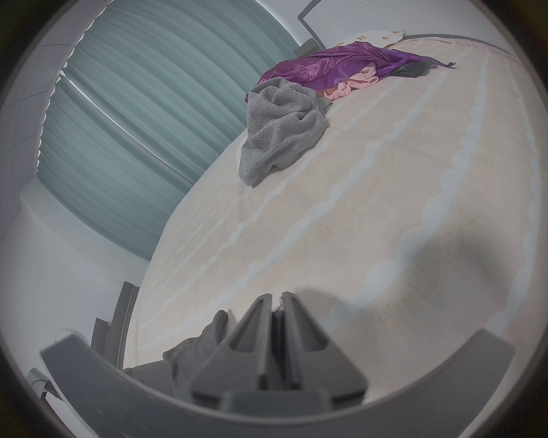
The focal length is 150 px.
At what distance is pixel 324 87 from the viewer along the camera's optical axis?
0.242 m

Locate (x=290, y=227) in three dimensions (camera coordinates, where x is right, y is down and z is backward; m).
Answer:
(0.017, 0.008, -0.146)

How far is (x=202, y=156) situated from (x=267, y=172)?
1389 mm

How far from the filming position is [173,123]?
41.43 inches

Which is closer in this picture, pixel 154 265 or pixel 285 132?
pixel 285 132

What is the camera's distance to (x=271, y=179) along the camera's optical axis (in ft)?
0.736

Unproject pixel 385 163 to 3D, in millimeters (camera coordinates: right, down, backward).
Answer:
(100, -50, -108)

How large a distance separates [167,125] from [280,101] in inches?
58.46

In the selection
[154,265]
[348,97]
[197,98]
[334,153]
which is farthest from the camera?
[197,98]

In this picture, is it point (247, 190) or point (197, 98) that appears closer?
point (247, 190)

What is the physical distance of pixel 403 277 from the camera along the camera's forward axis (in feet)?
0.214

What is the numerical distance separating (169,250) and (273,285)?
54.4cm

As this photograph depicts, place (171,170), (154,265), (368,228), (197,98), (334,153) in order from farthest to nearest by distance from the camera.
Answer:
(171,170), (197,98), (154,265), (334,153), (368,228)

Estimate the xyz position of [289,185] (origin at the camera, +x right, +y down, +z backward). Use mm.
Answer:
(20, -43, -185)

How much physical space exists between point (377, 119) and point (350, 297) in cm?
20.7

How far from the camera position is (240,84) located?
1.009 meters

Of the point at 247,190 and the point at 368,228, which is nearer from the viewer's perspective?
the point at 368,228

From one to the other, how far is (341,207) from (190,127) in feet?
5.070

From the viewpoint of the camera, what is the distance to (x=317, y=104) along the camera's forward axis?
23.3 centimetres

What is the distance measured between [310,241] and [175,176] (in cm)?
169.1

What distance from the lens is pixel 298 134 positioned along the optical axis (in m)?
0.186

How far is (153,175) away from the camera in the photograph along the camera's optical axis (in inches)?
50.28

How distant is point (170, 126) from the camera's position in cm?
105.6
